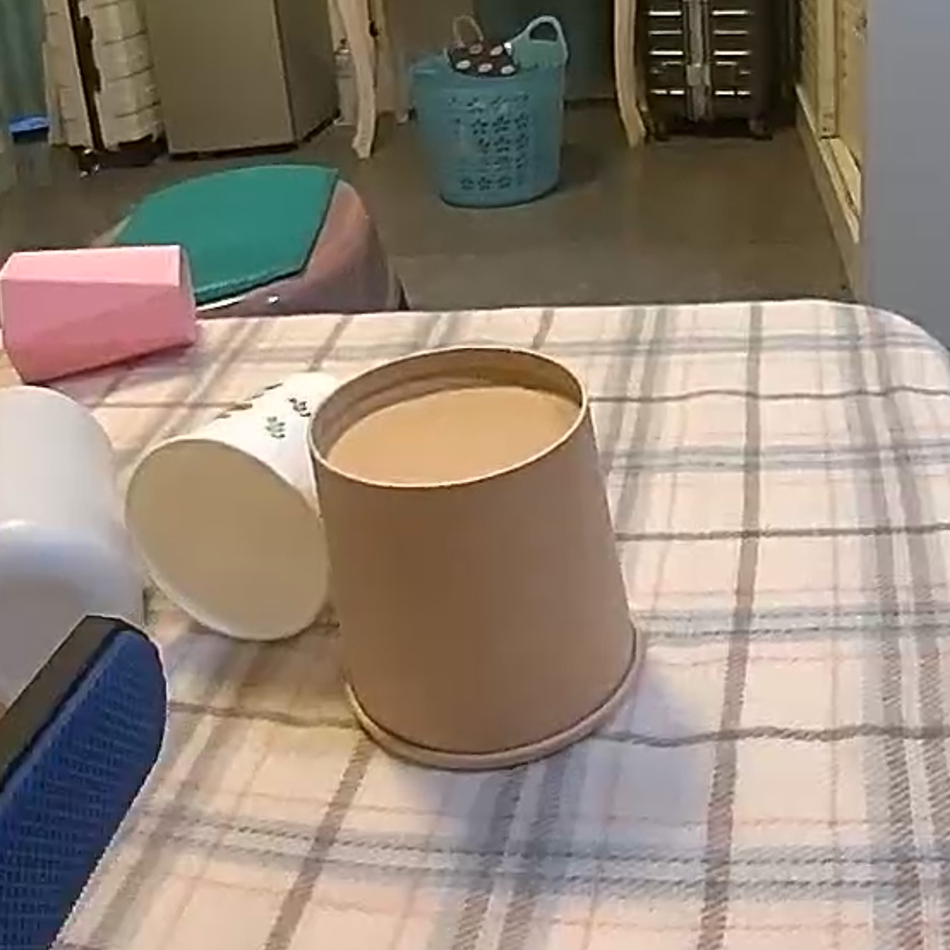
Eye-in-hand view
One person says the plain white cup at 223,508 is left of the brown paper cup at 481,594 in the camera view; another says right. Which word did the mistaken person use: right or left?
right

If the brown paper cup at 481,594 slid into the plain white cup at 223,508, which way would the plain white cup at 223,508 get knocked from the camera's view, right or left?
left

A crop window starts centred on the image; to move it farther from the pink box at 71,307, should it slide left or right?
right

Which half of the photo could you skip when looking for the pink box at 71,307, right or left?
right

